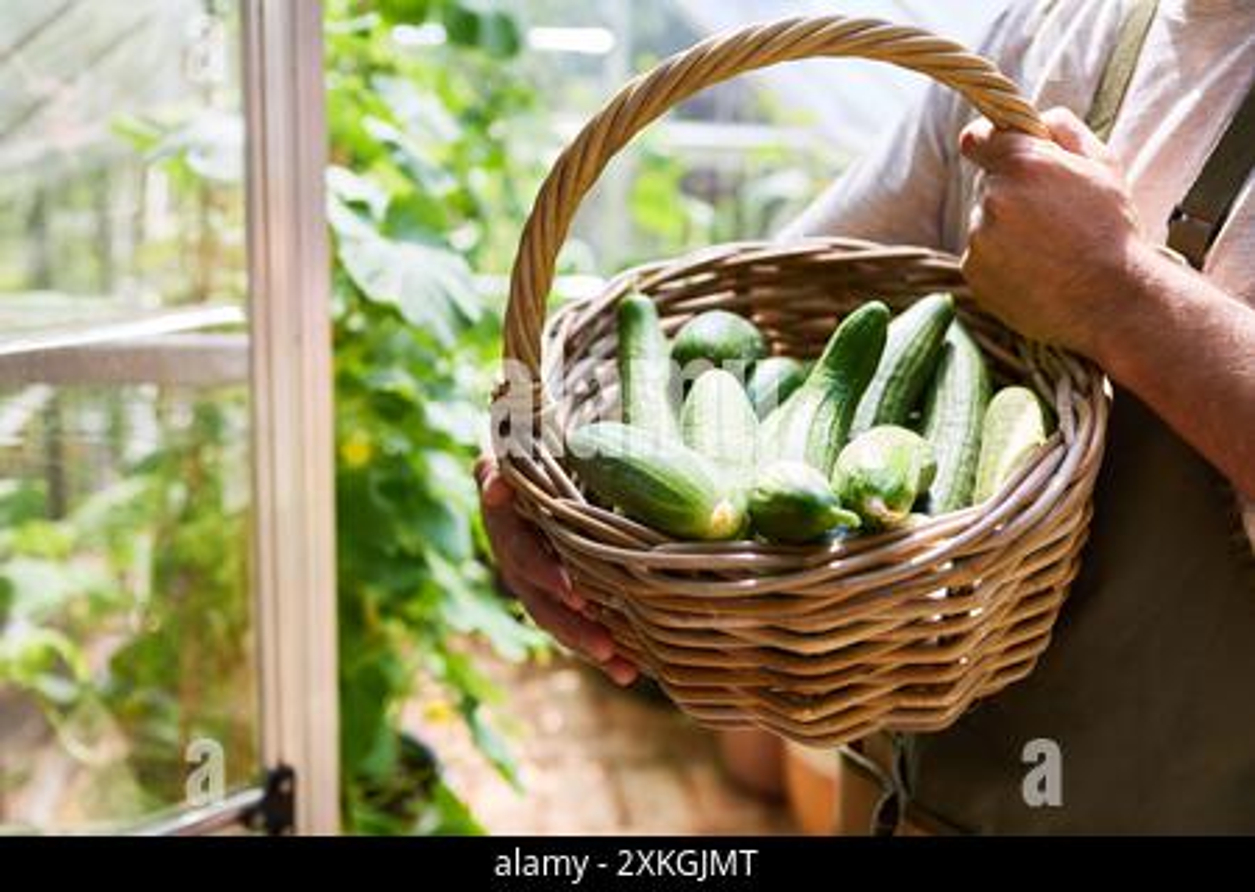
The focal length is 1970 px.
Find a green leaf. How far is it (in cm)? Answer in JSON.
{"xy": [414, 282], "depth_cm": 172.8}
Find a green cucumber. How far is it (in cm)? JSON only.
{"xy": [955, 419], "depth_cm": 114.7}
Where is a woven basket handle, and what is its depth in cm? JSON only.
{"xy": [712, 73], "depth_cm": 107.5}
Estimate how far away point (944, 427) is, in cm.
114.6
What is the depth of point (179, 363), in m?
1.519
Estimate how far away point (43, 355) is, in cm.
136.5
